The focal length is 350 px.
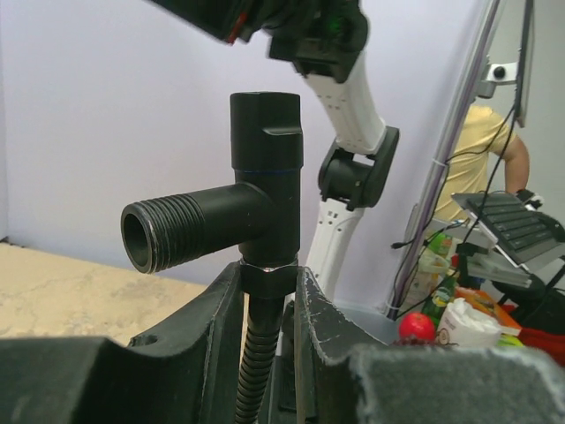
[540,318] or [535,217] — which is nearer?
[535,217]

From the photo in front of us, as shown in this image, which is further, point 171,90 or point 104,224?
point 104,224

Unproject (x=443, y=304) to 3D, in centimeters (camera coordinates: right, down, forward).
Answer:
(36.0, 20.7, 79.1)

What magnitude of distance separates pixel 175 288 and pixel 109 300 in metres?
0.150

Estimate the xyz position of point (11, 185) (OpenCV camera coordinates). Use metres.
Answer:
(-0.710, -0.074, 0.874)

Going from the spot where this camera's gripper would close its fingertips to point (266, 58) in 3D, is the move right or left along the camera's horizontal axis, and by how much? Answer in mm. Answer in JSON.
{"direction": "left", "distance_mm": 40}

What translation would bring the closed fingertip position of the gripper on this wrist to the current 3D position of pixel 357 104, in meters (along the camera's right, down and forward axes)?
(0.094, -0.161, 0.278)

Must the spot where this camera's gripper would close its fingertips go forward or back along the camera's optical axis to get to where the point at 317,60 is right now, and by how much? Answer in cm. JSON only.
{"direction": "forward", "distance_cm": 20.1}

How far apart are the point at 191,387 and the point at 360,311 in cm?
89.0

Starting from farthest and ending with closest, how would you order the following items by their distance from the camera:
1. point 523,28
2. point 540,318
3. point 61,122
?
point 540,318, point 61,122, point 523,28

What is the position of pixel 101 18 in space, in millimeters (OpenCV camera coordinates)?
(-411, -430, 748)

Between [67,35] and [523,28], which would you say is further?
[67,35]

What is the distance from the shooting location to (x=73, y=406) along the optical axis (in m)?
0.033

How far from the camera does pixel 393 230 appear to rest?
863 millimetres

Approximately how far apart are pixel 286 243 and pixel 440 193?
0.747m

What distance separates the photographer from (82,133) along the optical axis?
32.57 inches

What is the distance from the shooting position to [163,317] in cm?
71.9

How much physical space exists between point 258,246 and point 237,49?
0.739 meters

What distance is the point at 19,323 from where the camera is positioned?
0.617 metres

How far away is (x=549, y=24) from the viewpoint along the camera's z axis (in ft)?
5.533

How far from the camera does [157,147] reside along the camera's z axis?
83.0cm

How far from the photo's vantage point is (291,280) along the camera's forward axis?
0.132 metres

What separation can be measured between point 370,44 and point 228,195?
750 mm

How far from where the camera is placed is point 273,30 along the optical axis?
272 millimetres

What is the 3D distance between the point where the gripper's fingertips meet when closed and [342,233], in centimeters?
40.5

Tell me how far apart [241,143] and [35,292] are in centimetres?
79.8

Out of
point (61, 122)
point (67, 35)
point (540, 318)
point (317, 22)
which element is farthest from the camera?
point (540, 318)
